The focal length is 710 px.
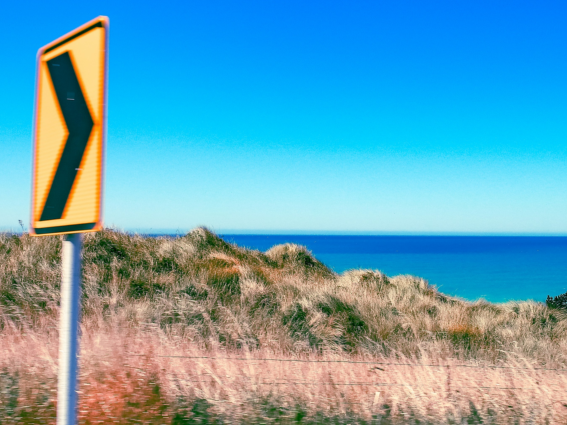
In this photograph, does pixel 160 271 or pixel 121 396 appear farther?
pixel 160 271

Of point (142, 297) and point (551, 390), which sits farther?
point (142, 297)

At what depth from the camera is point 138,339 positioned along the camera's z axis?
8.14 metres

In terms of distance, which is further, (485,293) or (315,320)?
(485,293)

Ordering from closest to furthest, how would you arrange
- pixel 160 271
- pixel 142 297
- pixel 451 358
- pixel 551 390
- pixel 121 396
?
pixel 121 396
pixel 551 390
pixel 451 358
pixel 142 297
pixel 160 271

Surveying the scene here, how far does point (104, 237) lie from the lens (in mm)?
17465

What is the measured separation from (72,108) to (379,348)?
857 centimetres

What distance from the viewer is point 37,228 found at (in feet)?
12.9

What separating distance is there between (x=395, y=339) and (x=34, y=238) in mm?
8993

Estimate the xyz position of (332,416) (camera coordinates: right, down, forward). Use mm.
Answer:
(383, 1583, 5419)

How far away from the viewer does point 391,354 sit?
33.1 feet

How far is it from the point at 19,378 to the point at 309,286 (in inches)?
480

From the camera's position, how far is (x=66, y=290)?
376cm

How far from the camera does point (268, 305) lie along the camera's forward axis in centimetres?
1423

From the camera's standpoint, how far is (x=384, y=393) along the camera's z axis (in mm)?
6541

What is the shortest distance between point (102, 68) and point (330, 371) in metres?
4.95

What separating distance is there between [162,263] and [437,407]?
11947 millimetres

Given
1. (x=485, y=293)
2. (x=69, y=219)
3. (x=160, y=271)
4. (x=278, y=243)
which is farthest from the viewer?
(x=485, y=293)

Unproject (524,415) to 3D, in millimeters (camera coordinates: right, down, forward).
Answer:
(1977, 1671, 5716)

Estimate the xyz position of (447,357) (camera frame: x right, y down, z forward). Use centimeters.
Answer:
(245, 218, 1046)

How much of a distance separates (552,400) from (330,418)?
2.25 metres

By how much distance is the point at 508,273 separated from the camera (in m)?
74.7

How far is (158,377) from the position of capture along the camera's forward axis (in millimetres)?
6224
